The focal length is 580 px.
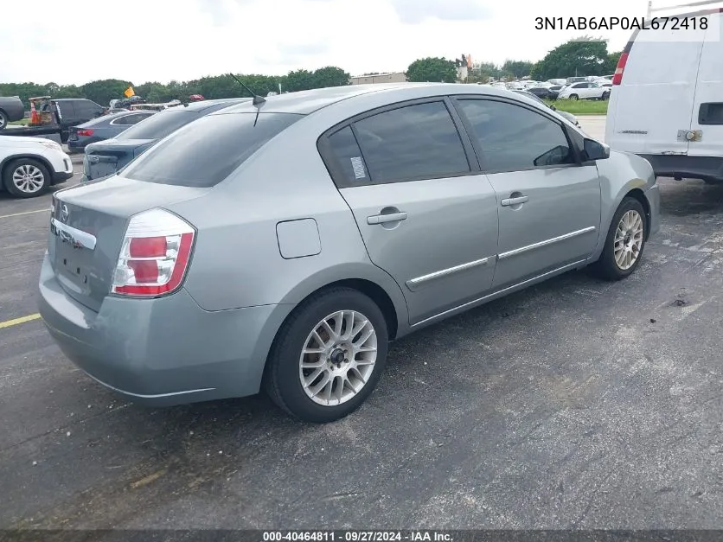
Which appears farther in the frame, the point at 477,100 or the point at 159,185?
the point at 477,100

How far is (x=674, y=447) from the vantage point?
2.65 m

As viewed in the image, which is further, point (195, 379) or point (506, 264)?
point (506, 264)

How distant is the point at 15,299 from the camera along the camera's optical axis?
5018 millimetres

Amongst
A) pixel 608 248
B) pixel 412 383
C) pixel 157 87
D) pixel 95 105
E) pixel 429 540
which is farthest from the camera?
pixel 157 87

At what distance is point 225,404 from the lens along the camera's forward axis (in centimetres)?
322

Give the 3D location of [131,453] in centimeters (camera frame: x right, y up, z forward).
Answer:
(-112, -88, 280)

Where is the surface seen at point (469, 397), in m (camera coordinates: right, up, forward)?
(0.59, -0.69, 3.18)

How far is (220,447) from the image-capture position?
283 cm

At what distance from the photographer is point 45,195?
10.9 meters

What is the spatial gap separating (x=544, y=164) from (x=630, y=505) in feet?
7.79

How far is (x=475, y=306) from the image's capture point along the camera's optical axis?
373 cm

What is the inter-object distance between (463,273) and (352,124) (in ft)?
3.63

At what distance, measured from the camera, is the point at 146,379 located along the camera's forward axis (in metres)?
2.48

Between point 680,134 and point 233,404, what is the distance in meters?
5.89

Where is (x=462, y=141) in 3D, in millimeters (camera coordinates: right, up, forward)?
(615, 792, 3527)

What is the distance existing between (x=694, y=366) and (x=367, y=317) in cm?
198

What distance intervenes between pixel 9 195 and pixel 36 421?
9597mm

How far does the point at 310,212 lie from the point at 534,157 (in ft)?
6.26

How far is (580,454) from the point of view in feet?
8.67

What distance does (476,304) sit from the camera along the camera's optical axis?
12.2ft

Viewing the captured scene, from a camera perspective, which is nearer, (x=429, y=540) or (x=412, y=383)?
(x=429, y=540)

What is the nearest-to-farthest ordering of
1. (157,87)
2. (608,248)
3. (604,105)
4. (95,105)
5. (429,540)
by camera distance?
1. (429,540)
2. (608,248)
3. (95,105)
4. (604,105)
5. (157,87)
